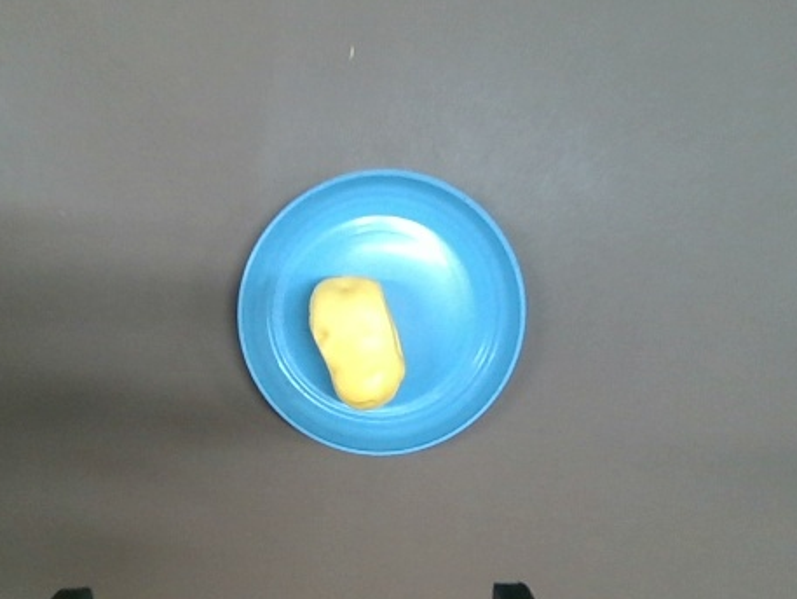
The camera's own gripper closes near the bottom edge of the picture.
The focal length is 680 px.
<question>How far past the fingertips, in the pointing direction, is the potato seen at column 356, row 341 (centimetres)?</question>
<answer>27.8</answer>
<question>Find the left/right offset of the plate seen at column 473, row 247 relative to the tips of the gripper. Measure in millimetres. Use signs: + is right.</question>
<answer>104</answer>
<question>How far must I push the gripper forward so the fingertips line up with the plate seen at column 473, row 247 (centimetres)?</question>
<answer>30.3</answer>
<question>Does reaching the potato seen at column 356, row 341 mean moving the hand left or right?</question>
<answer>right</answer>
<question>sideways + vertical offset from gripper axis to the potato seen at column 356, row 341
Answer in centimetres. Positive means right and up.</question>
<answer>[2.5, 3.5]</answer>
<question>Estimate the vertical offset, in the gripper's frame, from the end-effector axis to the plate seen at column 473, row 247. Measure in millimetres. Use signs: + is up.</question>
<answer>96</answer>
